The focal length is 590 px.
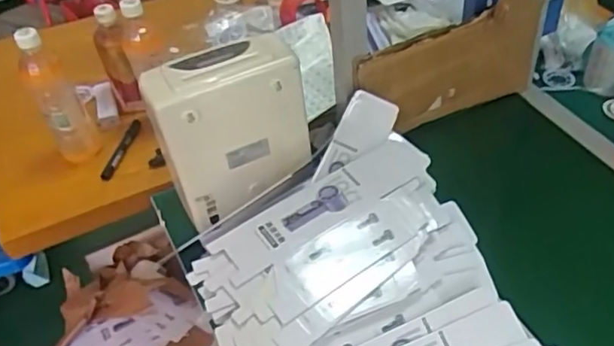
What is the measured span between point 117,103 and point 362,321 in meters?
0.65

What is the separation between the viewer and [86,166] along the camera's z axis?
98.8 cm

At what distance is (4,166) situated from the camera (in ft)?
3.41

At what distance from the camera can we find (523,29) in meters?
0.89

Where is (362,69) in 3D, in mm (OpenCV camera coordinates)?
(80, -148, 847)

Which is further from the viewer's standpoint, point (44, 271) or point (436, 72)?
point (44, 271)

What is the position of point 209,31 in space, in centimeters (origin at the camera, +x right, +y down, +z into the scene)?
(-17.3, -25.5, 110.1)

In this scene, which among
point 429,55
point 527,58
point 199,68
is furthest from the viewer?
point 527,58

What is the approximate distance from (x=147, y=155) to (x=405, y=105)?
427 millimetres

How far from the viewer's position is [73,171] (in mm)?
996

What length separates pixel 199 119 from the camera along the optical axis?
0.74 metres

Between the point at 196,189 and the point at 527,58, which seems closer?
the point at 196,189

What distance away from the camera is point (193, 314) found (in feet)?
4.93

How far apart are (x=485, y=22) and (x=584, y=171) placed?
30.0cm

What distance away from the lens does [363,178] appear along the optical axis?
0.76 meters

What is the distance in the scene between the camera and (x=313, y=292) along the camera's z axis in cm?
67.0

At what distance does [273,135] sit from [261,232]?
0.15 m

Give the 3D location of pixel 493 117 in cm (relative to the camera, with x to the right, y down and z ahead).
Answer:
(32.5, -9.7, 100.2)

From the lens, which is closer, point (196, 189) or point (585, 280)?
point (196, 189)

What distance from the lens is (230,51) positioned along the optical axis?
77.4 centimetres

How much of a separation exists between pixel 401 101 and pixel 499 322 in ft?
1.27

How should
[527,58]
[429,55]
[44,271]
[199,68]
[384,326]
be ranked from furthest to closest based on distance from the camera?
[44,271] > [527,58] > [429,55] > [199,68] > [384,326]

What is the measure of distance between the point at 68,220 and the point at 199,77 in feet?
1.21
